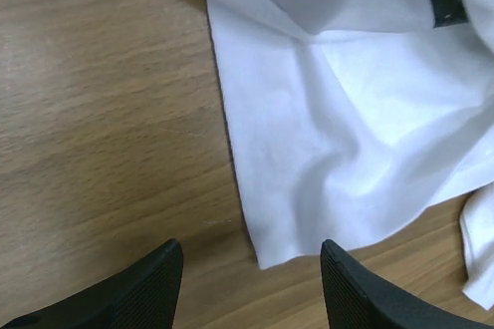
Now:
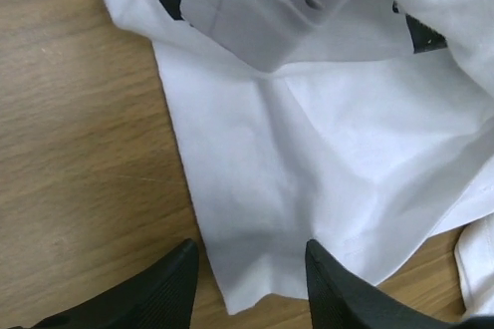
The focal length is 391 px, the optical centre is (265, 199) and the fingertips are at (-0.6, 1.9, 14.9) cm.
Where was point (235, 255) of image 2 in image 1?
[267, 211]
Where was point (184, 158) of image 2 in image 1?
[229, 115]
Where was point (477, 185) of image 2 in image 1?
[478, 155]
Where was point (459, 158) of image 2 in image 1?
[462, 129]
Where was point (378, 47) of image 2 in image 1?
[404, 19]
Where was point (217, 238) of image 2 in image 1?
[253, 193]
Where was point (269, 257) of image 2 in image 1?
[297, 216]
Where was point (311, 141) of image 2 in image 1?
[340, 105]
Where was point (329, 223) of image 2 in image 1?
[352, 183]
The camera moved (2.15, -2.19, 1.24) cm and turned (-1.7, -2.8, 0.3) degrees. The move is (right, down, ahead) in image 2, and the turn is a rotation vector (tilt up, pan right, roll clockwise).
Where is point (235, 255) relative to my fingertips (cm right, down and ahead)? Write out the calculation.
Same point in image 1: (267, 211)
Lens distortion: small
Without the rotation = (267, 211) rotated by (1.7, 2.8, -0.3) degrees = (286, 199)
Disparity in y = 199 - 255 = -56 px
Pixels from centre = 199 - 199 = 0 px
Depth = (focal length · move down - pixels from centre · move ahead) / disparity = (391 · (-2.19) - 0 · 1.24) / (-56) = (-856.29 - 0) / (-56) = -856.29 / (-56) = 15.3 cm
Right of the camera = (x - centre x) · depth / focal length = (235 - 265) · 15.3 / 391 = -1.2 cm
Down from the camera = (y - centre y) · depth / focal length = (255 - 199) · 15.3 / 391 = 2.2 cm
Offset = (right, down, depth) - fingertips = (-1.2, 2.2, 15.3) - (-0.6, 1.9, 14.9) = (-0.6, 0.3, 0.4) cm
Between the fingers? yes
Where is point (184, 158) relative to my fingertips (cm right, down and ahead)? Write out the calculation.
Same point in image 1: (229, 115)
Lens distortion: small
Without the rotation = (229, 115) rotated by (1.7, 2.8, -0.3) degrees = (248, 103)
Disparity in x = 248 - 184 = 64 px
Pixels from centre = 248 - 265 = -17 px
Depth = (focal length · move right - pixels from centre · move ahead) / disparity = (391 · 2.15 - (-17) · 1.24) / 64 = (840.65 - (-21.08)) / 64 = 861.73 / 64 = 13.5 cm
Right of the camera = (x - centre x) · depth / focal length = (184 - 265) · 13.5 / 391 = -2.8 cm
Down from the camera = (y - centre y) · depth / focal length = (158 - 199) · 13.5 / 391 = -1.4 cm
Offset = (right, down, depth) - fingertips = (-2.8, -1.4, 13.5) - (-0.6, 1.9, 14.9) = (-2.2, -3.3, -1.4) cm
Between the fingers? no
